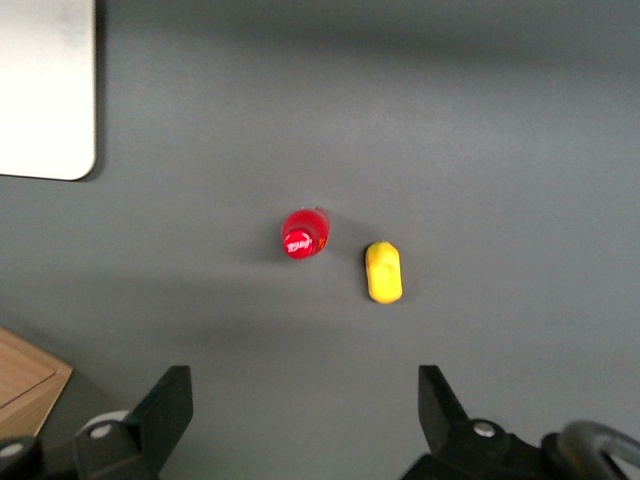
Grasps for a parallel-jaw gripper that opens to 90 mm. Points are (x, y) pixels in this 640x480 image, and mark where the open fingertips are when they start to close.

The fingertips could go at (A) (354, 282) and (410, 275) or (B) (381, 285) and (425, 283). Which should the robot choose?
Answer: A

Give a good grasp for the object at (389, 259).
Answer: [[358, 272], [404, 267]]

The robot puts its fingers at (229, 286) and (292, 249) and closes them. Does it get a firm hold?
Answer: No

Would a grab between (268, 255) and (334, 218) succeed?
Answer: Yes

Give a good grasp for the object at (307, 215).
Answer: [[278, 221], [325, 248]]

